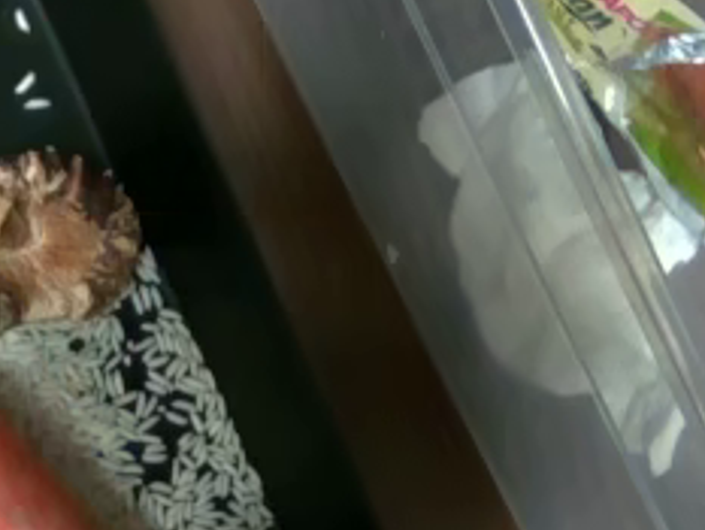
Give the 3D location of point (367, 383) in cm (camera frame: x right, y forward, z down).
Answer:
(0.3, 28.5, 3.4)

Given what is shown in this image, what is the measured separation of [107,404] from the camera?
24.5 centimetres

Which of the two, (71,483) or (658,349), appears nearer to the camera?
(658,349)

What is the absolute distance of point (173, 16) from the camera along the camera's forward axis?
270mm

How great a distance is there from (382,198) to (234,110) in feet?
0.154

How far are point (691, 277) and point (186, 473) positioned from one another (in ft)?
0.592

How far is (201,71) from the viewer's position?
272 millimetres

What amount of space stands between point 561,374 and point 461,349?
0.041 m

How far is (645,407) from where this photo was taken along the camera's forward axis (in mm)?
222

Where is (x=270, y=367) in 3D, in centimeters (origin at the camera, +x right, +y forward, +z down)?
(-2.1, 24.5, 2.6)

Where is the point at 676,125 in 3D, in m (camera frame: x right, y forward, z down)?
(0.080, 0.277, -0.034)

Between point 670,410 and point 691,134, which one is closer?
point 670,410

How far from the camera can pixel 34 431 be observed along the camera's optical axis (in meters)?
0.235

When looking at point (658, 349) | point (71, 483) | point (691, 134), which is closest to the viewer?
point (658, 349)

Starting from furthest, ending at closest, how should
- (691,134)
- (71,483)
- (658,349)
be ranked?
(691,134) → (71,483) → (658,349)

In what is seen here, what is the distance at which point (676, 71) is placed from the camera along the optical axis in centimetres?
27.2

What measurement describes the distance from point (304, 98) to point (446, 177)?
0.059 meters

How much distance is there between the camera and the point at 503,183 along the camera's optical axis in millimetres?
225

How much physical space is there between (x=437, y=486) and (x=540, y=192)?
11.0cm

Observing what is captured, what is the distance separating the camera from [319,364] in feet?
0.909

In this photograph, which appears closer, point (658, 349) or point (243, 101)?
point (658, 349)

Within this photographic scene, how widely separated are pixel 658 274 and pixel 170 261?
4.54 inches

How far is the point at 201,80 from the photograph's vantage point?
271mm
